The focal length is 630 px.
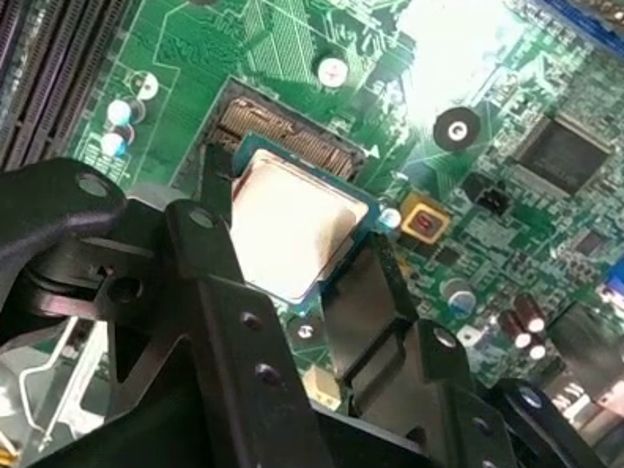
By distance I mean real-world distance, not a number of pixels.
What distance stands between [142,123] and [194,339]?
0.305 ft

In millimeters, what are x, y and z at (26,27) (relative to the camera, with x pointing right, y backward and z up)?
(-69, -145, 50)

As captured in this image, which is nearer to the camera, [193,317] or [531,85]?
[193,317]

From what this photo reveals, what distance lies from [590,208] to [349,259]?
74mm

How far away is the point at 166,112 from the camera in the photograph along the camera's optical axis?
0.527 feet

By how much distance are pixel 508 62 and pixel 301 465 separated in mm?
127

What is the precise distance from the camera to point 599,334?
0.189 metres

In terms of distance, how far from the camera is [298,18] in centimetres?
15.3

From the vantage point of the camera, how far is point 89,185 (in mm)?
102

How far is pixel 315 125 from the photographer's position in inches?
6.50

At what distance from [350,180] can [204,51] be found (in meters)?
0.051

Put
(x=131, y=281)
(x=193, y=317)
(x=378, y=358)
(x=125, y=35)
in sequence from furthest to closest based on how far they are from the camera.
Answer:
(x=125, y=35) → (x=378, y=358) → (x=131, y=281) → (x=193, y=317)

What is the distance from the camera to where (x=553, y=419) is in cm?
12.3

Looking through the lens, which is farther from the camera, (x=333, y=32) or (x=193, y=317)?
(x=333, y=32)

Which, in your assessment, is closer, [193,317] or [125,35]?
[193,317]

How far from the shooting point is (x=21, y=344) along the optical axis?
9.7cm

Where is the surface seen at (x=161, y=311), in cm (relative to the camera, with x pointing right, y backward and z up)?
(-2.5, -10.1, -1.3)

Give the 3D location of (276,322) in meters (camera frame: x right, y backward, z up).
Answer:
(-0.005, -0.092, -0.013)

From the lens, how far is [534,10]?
0.157 m

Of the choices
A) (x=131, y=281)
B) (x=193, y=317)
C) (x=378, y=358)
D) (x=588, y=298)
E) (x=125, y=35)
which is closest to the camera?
(x=193, y=317)

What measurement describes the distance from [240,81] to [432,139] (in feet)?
0.174

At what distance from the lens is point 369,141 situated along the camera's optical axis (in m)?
0.170

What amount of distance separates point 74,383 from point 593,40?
16.0cm
